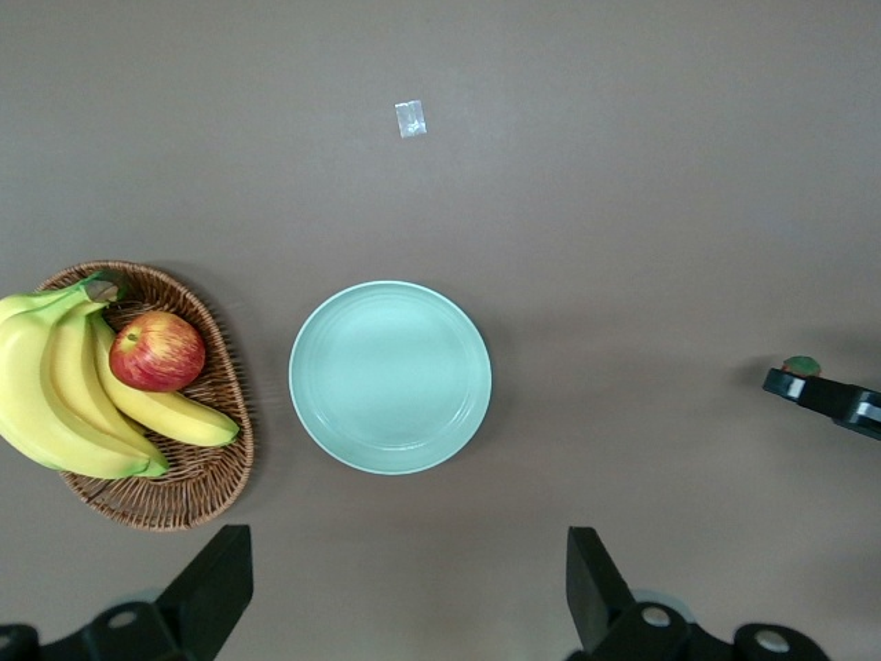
- If a camera held a short fixed distance away must tile images to capture a whole object, which of the red-yellow apple or the pale mint plate at (390, 364) would need fewer tiles? Answer in JSON.
- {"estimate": "the red-yellow apple"}
- In a left-right mirrored copy of this photo, which side shows the red-yellow apple, left or right? Answer in JSON.
- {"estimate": "right"}
- To photograph it on a seamless paper sweep, which of the red-yellow apple or the pale mint plate at (390, 364) would need the longer sheet? Answer in JSON.
- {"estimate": "the pale mint plate"}
- If this image were projected onto a see-through screen, is the red-yellow apple on the left or right for viewers on the projector's side? Answer in JSON.
- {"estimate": "left"}
